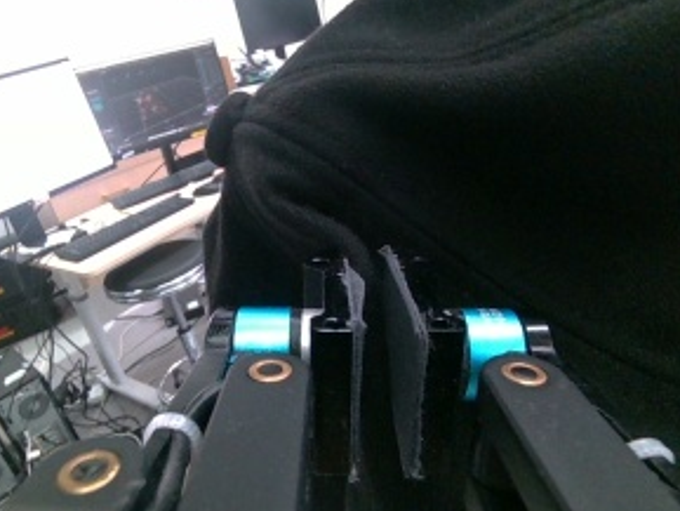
- distance from camera to point <57, 135>: 5.1ft
- point <1, 206> depth (from camera): 4.7ft
- point <147, 354> depth (from camera): 6.9ft
- distance camera to point <227, 36>: 10.5ft
